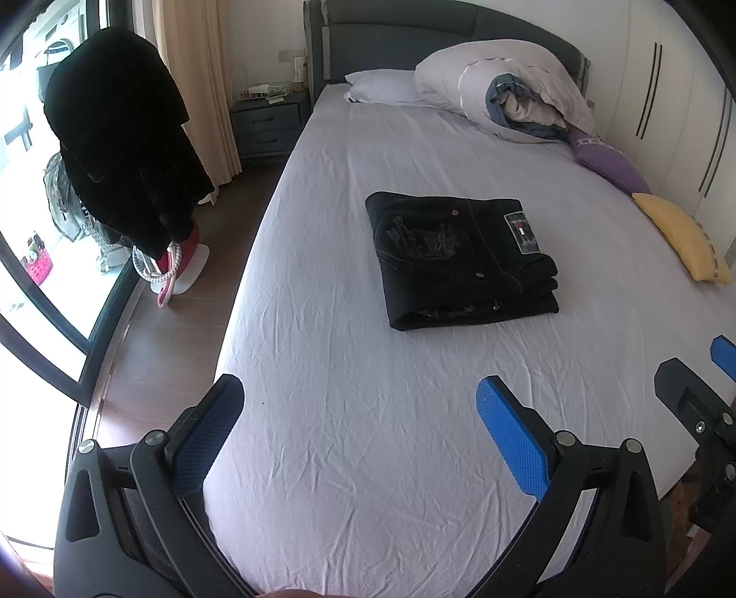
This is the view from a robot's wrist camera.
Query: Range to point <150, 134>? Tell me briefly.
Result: Depth: 58 cm.
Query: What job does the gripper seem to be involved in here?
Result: It seems to be folding or handling clothing.
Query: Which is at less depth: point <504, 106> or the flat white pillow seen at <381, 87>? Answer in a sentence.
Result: The closer one is point <504, 106>.
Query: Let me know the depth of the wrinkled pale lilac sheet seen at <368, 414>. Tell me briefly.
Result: About 22 cm from the camera.
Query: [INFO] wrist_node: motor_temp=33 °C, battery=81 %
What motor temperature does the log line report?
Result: The log line reports a motor temperature of 33 °C.
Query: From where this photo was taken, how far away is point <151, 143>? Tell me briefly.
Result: Roughly 60 cm from the viewpoint.
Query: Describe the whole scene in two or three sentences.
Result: This is a bedroom with a large bed covered in a pale, wrinkled sheet, seen from behind a pair of dark gripper jaws with blue pads. Pillows, a bundled quilt and colored cushions sit toward the headboard and the right side. Beige curtains and a bright glass door are on the left, and white wardrobes stand on the right.
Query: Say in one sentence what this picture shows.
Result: A gripper's jaws reach over a bed in a bedroom, with bedding and cushions toward the far end and a glass door on the left.
